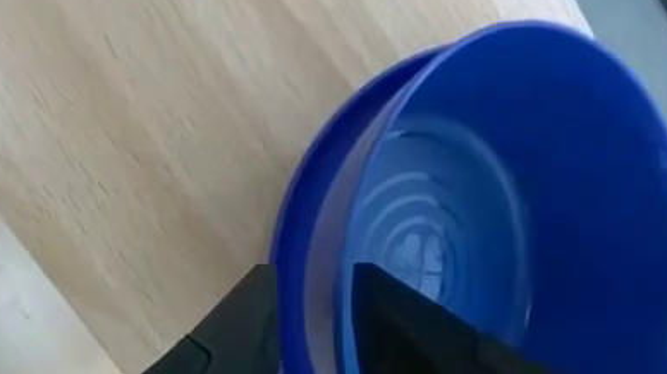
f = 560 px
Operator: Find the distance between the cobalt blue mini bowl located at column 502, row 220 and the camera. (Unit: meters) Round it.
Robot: 0.18 metres.
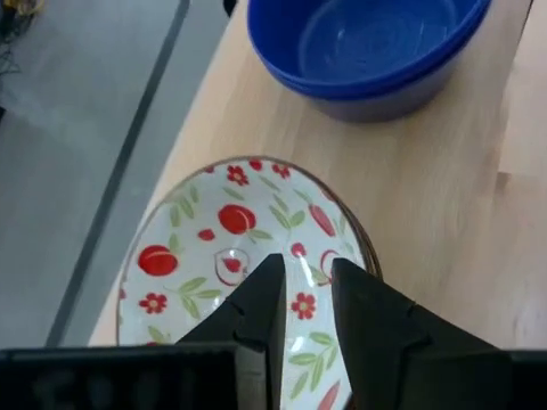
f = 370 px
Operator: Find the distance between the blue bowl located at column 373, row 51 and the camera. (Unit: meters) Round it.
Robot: 0.22 metres.
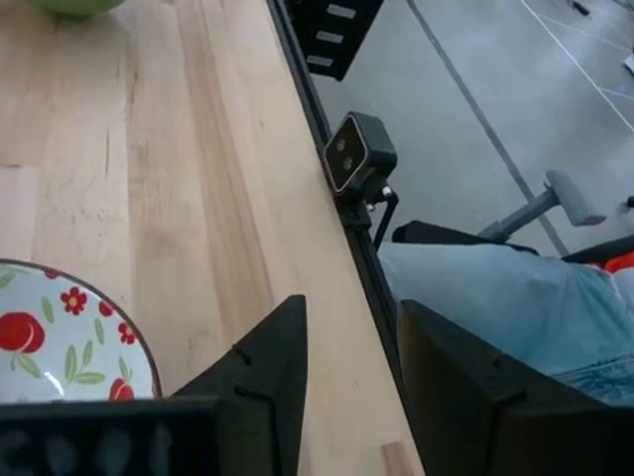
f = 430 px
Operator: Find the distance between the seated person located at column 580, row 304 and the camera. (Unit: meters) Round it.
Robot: 0.56 metres.
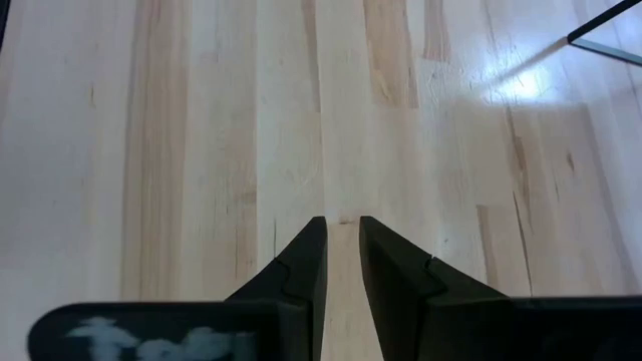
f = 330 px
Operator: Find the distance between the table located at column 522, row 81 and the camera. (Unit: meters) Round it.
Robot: 0.32 metres.
